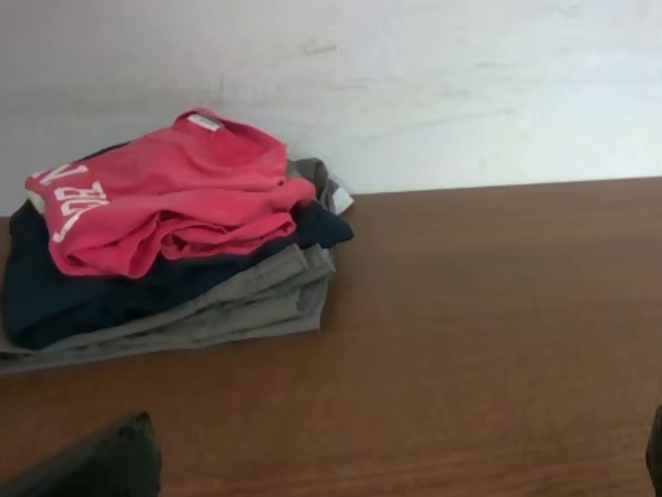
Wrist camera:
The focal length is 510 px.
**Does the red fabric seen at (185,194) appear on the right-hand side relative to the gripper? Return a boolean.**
False

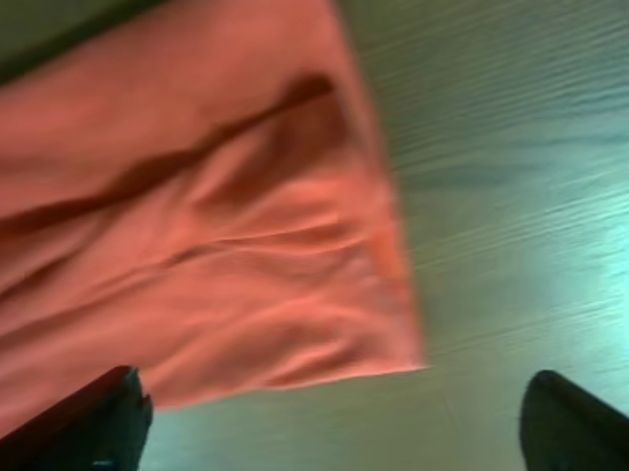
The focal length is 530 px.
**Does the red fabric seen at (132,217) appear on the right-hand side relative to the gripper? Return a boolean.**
False

